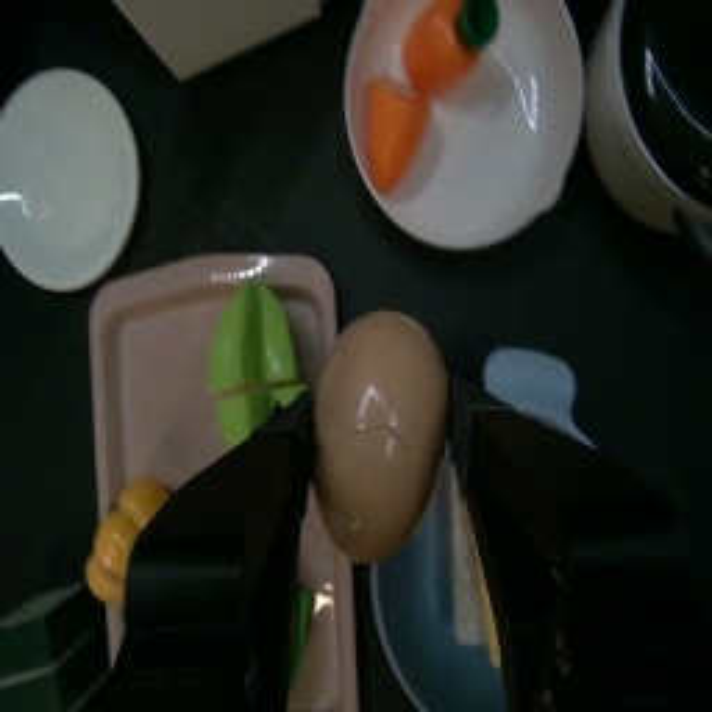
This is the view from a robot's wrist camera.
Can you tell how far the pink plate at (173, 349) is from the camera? Its depth is about 26.3 centimetres.
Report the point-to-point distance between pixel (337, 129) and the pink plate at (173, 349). Close to 13.9 centimetres.
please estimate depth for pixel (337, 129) Depth: 25.4 centimetres.
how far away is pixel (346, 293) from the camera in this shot Depth: 25.2 centimetres.
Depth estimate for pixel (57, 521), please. It's 27.4 centimetres away.
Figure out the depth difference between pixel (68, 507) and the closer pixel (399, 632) Estimated 4.9 centimetres.
